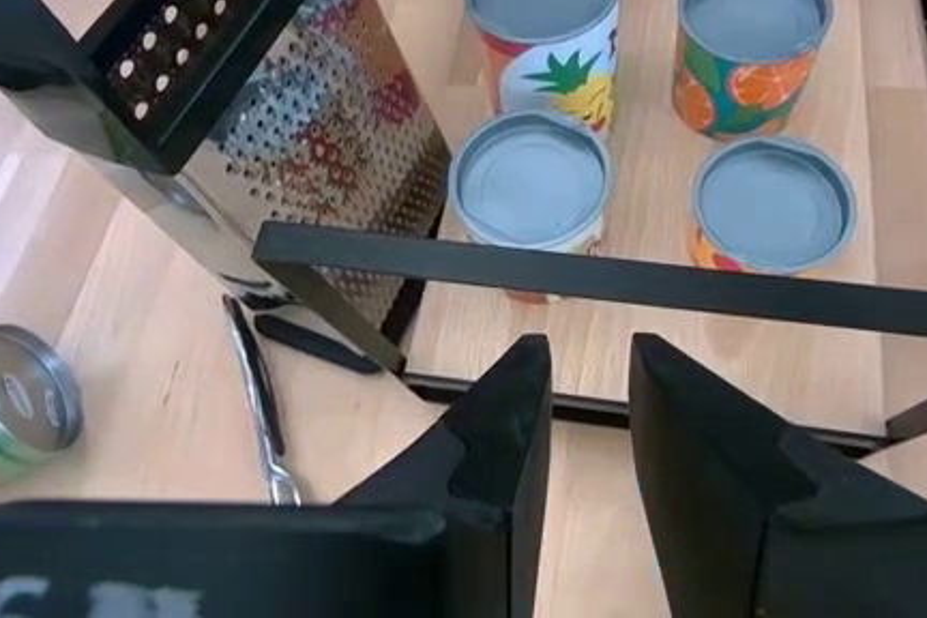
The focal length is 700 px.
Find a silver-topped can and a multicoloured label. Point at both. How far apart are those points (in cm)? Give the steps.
Silver-topped can: at (531, 164), depth ≈ 28.3 cm
Multicoloured label: at (732, 99), depth ≈ 30.7 cm
Offset across the image ≈ 9.5 cm
Depth offset = 30.7 - 28.3 = 2.4 cm
Distance = √(offset across the image² + depth offset²) = √(9.5² + 2.4²) = 9.8 cm
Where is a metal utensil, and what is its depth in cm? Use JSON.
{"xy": [269, 432], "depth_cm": 33.0}
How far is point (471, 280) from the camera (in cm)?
17.0
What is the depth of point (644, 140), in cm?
34.3
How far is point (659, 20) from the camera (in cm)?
37.8
